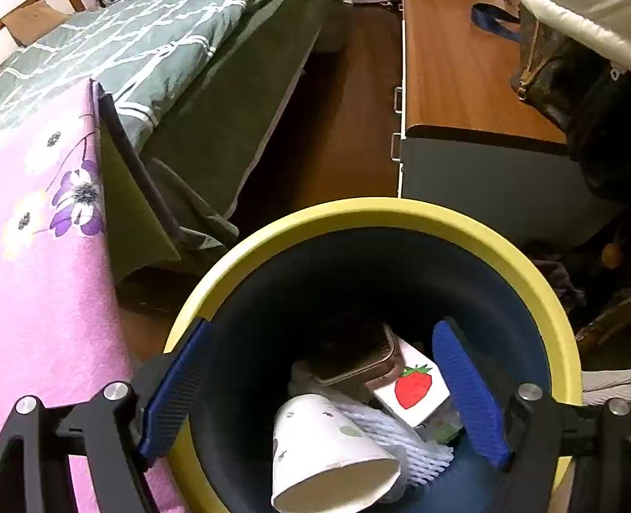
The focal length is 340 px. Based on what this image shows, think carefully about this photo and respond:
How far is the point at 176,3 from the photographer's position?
3.552 feet

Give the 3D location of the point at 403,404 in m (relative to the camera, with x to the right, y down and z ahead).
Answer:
(0.064, 0.110, 0.230)

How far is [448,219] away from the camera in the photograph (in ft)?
0.650

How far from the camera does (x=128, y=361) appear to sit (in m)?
0.146

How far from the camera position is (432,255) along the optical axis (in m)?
0.218

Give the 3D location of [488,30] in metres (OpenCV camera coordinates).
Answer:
(0.399, -0.513, 0.580)

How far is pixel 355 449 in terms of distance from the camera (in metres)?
0.187

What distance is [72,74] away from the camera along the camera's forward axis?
35.14 inches

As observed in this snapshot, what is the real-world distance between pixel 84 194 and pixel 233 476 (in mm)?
205

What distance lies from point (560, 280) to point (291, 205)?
877mm

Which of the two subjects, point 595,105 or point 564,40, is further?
point 564,40

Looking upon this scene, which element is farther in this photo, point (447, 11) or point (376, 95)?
point (376, 95)

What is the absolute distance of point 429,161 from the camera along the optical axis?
47.3 centimetres

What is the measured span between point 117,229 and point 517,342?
0.517 metres

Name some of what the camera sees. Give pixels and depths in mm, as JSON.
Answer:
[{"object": "wooden desk", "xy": [459, 55], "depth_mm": 529}, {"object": "white paper cup", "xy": [329, 468], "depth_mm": 173}, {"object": "strawberry carton", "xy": [412, 388], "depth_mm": 236}, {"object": "yellow-rimmed dark bin", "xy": [437, 219], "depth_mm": 200}]

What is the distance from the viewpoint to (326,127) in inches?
54.52

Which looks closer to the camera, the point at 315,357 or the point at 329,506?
the point at 329,506

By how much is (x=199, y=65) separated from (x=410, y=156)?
0.543 m
